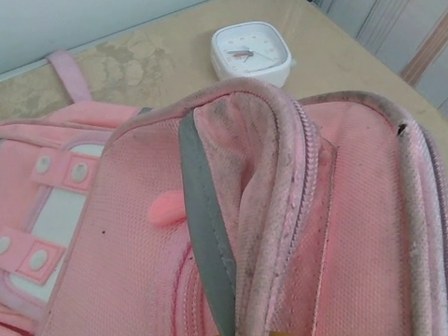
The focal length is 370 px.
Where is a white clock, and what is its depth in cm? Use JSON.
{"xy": [249, 49], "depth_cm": 45.9}
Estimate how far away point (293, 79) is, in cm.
50.5
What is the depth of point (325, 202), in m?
0.10
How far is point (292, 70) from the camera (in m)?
0.51
